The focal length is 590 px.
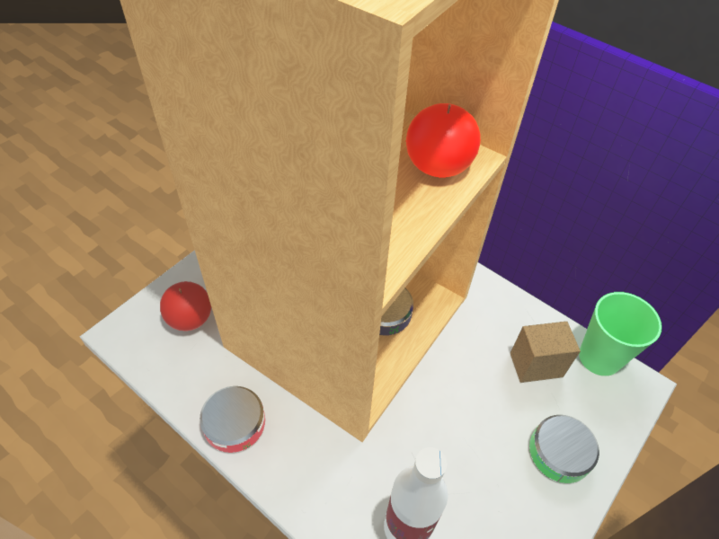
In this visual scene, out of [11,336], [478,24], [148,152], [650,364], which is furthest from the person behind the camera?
[148,152]

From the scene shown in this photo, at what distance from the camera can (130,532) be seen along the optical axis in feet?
5.249

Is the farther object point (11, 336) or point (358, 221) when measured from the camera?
point (11, 336)

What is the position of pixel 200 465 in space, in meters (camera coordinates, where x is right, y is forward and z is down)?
(-0.463, 1.716, 0.573)

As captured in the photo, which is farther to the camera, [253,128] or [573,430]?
[573,430]

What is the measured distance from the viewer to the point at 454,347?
904 mm

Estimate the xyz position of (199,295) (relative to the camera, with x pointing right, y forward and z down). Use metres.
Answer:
(-0.237, 0.873, 0.038)

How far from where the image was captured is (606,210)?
1.066 metres

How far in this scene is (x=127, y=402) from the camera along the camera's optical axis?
6.000 feet

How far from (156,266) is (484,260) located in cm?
129.6

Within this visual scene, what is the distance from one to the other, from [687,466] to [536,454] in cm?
128.0

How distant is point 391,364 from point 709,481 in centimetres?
54.4

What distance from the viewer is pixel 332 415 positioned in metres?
0.807

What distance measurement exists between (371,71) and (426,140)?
28.0 centimetres

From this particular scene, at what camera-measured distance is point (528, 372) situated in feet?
2.769

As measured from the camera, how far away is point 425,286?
956 millimetres

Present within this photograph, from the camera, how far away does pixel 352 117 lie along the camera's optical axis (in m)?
0.395
